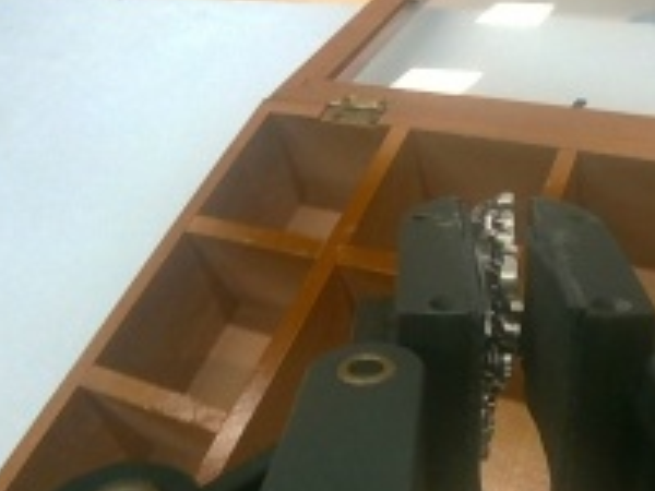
farthest of point (522,342) and point (361,83): Point (361,83)
point (564,211) z distance from camera: 102mm
measured depth of point (391,417): 67mm
deeper of point (420,315) and point (37,8): Point (37,8)
point (437,224) depth: 102mm
3D dist point (437,224) to point (420,315): 26mm
